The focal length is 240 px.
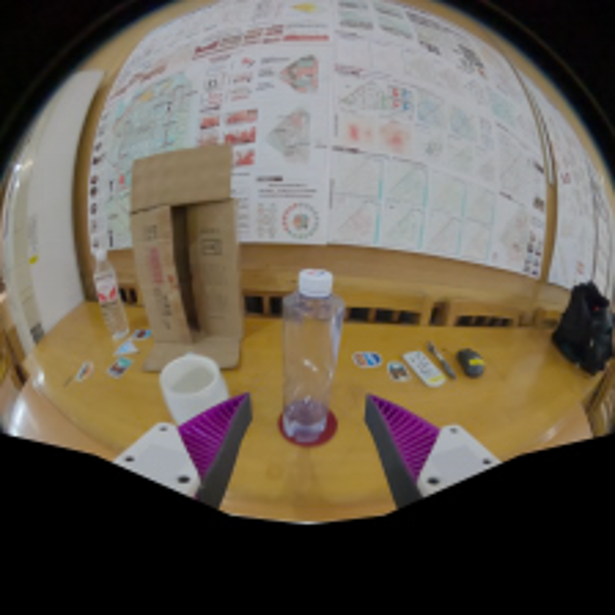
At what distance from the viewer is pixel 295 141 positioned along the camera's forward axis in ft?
1.520

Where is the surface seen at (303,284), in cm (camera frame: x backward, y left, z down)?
(-22.1, 0.4, -2.1)

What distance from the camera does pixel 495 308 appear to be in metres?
0.632

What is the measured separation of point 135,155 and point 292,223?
55.5cm

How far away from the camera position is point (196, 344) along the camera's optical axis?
1.584 feet

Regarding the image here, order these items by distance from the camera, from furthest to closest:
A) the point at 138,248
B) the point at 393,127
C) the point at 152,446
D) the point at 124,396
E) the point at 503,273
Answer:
the point at 503,273
the point at 393,127
the point at 138,248
the point at 124,396
the point at 152,446

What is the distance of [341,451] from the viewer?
0.291 m

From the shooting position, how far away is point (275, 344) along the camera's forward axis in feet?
1.699

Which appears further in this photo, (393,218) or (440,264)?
(440,264)

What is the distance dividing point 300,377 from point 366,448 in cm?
16.3

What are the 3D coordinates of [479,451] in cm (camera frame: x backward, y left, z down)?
(-6.6, -7.3, 6.2)

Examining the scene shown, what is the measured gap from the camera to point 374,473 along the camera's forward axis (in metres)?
0.255

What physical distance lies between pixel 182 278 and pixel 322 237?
0.334 metres

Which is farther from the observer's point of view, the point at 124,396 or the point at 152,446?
the point at 124,396

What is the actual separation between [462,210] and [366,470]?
0.638 metres

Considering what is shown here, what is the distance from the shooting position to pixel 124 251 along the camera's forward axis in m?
0.606

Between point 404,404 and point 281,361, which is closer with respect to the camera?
point 404,404

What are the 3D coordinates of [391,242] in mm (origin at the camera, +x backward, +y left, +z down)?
(-564, -209, -160)

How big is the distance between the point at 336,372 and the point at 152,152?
75.6 centimetres

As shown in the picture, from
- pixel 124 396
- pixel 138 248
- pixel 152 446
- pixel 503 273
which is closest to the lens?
pixel 152 446

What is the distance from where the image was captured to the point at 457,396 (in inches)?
14.75

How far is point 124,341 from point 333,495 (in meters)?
0.560

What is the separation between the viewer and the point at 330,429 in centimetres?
32.6
